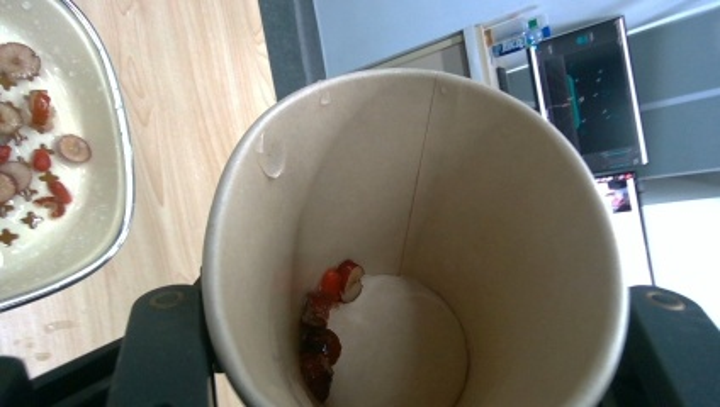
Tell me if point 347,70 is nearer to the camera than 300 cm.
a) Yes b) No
a) Yes
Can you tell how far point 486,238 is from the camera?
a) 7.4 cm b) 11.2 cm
b) 11.2 cm
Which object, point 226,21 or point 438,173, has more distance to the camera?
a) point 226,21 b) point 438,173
a) point 226,21
